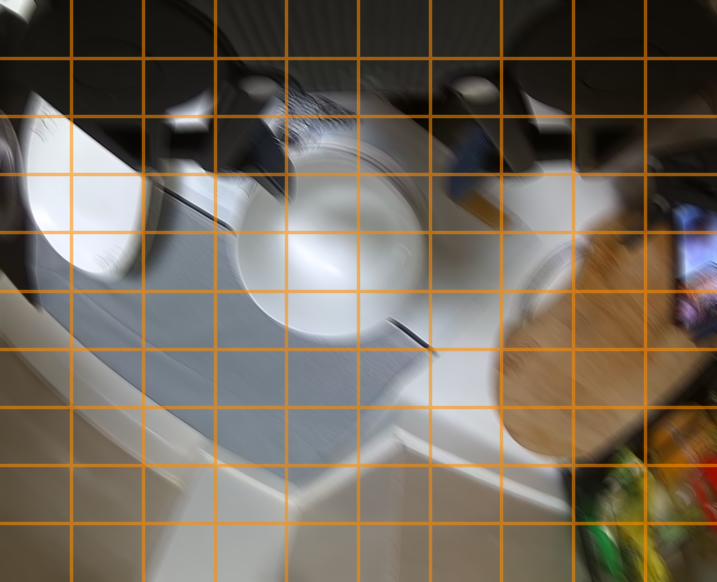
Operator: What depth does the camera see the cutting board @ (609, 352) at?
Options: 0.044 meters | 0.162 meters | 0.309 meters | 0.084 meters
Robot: 0.309 meters
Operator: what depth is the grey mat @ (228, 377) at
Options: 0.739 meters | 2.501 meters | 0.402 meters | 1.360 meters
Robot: 0.402 meters
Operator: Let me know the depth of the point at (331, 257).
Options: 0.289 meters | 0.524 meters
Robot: 0.289 meters
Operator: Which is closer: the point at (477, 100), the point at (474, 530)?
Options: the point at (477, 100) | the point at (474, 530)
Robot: the point at (477, 100)
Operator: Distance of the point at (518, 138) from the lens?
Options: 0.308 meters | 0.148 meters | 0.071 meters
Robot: 0.071 meters
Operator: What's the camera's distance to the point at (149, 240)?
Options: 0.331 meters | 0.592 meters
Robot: 0.331 meters
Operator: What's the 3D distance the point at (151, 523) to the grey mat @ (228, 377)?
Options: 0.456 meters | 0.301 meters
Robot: 0.301 meters
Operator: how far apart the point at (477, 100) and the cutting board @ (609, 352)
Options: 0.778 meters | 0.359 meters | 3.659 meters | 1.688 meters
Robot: 0.359 meters
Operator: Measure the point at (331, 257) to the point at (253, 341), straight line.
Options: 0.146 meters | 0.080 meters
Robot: 0.146 meters
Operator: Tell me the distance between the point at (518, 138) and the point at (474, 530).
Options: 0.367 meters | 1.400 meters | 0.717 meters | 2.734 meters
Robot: 0.367 meters
